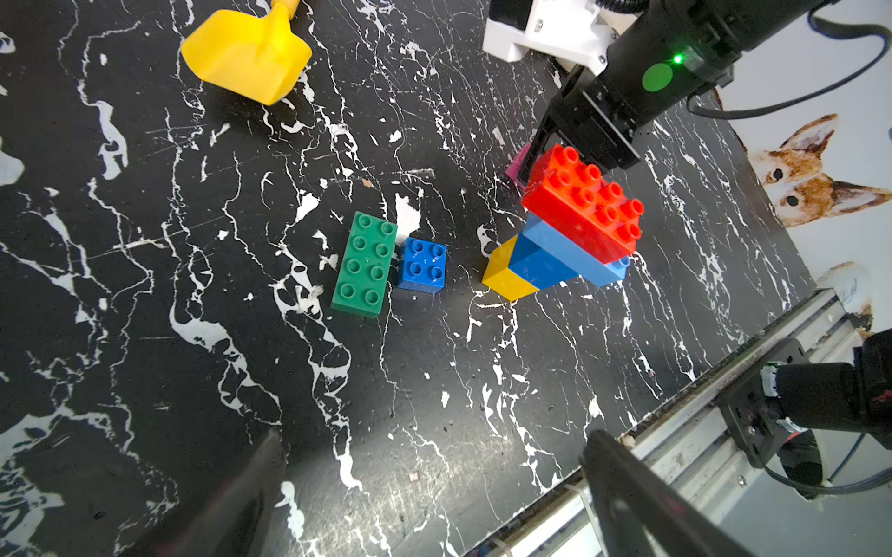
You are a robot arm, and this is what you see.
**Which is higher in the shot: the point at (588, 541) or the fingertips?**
In the shot, the fingertips appear higher than the point at (588, 541).

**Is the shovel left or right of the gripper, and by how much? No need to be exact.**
14 centimetres to the left.

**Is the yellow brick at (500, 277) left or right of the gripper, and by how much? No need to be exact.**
5 centimetres to the right.

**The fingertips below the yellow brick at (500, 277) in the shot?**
Yes.

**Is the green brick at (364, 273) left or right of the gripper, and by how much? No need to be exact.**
5 centimetres to the left.

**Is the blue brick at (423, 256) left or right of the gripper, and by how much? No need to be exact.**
1 centimetre to the left.

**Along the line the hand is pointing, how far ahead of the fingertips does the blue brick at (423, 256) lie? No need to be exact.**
Approx. 14 centimetres.

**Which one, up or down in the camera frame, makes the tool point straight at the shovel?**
Up.

